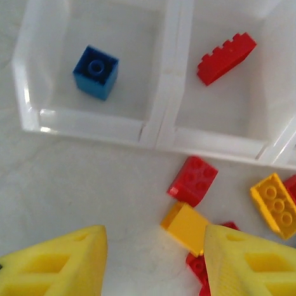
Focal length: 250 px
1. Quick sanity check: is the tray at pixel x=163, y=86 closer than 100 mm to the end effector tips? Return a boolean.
False
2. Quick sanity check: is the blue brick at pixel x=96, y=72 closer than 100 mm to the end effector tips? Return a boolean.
False
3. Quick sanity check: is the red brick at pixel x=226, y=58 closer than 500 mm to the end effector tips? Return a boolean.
True
